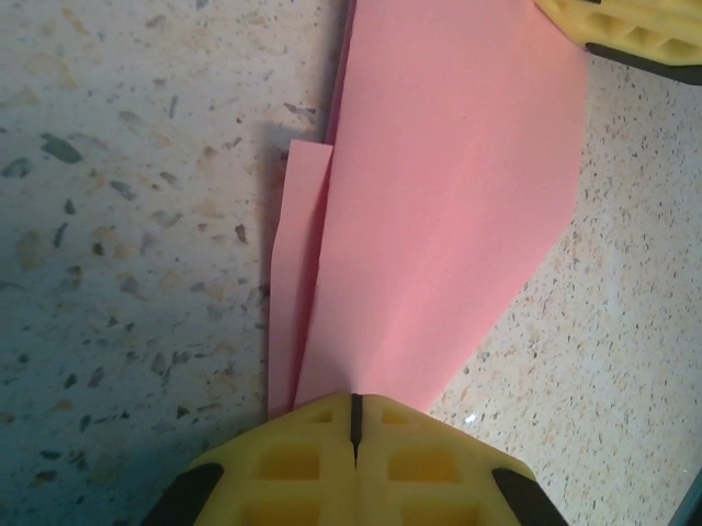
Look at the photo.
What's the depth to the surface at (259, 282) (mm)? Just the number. 80
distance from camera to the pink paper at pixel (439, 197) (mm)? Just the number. 104
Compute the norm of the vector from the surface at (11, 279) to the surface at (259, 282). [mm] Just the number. 37
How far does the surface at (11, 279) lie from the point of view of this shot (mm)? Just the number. 58
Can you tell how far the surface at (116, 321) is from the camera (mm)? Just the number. 66
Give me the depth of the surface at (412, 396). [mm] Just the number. 109
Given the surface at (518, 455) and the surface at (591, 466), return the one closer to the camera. surface at (518, 455)
